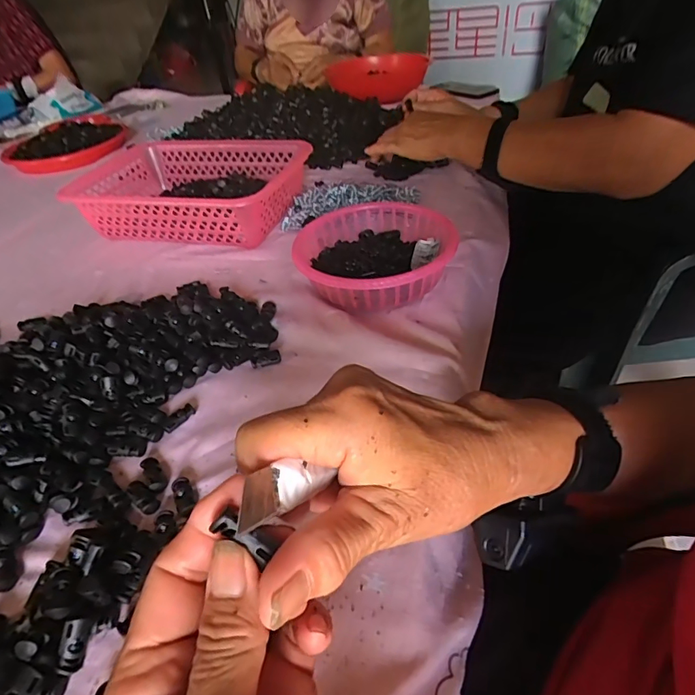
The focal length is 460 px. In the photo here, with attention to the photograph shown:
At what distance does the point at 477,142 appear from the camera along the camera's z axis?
601 millimetres

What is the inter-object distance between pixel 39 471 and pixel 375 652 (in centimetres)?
26.4

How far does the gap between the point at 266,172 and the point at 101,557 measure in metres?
0.566

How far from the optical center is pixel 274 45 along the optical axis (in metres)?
1.248

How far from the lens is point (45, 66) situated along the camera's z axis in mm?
1320

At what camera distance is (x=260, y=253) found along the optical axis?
22.46 inches

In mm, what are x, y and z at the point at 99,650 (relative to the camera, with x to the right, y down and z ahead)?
(-139, 170, 259)

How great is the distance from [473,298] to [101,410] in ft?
1.205

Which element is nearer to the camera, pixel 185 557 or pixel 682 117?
pixel 185 557

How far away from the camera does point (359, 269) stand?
19.46 inches

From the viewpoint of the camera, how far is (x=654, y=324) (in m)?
0.601

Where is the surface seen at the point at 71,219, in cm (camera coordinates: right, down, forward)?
(-40.3, -18.6, 67.4)

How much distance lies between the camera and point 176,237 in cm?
60.5

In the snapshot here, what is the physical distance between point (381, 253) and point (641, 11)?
0.509m

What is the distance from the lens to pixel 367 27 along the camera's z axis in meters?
1.200

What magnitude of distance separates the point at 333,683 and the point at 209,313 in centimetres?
31.9

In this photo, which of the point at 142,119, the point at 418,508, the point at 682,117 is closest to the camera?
the point at 418,508

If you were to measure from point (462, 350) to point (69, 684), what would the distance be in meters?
0.349

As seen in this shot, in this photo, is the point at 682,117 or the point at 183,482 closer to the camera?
the point at 183,482

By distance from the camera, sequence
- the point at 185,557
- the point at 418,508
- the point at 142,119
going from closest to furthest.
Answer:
1. the point at 185,557
2. the point at 418,508
3. the point at 142,119

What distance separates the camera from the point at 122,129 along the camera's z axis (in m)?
0.979

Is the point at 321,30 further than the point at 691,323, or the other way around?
the point at 321,30

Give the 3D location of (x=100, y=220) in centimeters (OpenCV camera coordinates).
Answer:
(-32.8, -16.9, 61.3)
